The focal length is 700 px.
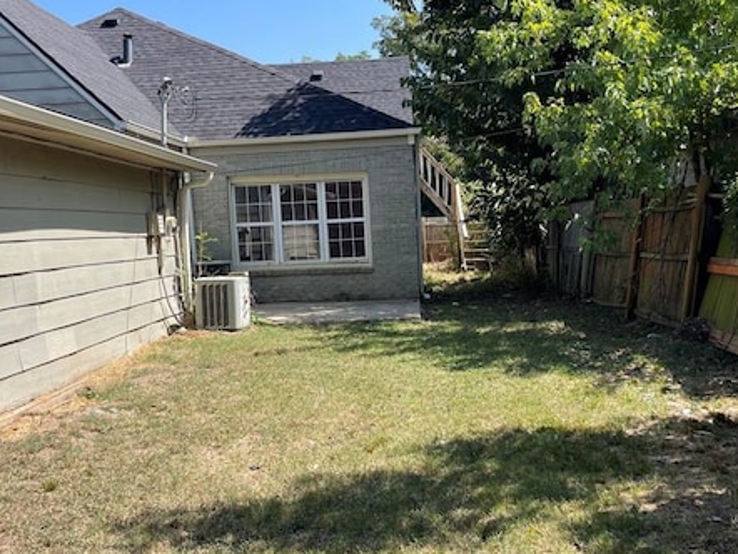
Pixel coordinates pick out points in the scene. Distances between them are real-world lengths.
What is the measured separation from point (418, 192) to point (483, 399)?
731 cm

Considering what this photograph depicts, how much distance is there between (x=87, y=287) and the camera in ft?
24.4

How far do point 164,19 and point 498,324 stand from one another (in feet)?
38.2

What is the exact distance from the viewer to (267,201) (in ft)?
43.3

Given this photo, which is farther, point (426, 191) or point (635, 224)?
point (426, 191)

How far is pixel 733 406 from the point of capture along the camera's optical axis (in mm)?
5547

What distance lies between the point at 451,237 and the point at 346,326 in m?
11.1

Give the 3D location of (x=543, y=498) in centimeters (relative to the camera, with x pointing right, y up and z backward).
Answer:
(96, -122, -387)

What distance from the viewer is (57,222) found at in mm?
6892

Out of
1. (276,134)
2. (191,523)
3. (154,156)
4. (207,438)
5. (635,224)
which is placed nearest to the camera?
(191,523)

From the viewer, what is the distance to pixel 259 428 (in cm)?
538

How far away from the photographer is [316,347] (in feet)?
28.2

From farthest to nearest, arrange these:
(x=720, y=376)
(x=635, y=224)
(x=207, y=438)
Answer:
(x=635, y=224) → (x=720, y=376) → (x=207, y=438)

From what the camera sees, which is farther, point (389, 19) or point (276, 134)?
point (389, 19)

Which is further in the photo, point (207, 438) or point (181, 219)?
point (181, 219)

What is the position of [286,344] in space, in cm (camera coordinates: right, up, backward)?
(-104, -85, -884)

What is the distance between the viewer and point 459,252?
20408 millimetres

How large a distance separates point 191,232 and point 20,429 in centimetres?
704

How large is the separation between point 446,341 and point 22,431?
5.04 metres

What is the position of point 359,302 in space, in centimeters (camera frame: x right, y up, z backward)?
(-17, -47, -1277)

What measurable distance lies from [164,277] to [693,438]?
23.3 feet

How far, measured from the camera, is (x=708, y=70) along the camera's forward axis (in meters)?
7.39

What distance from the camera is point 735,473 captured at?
13.7 feet
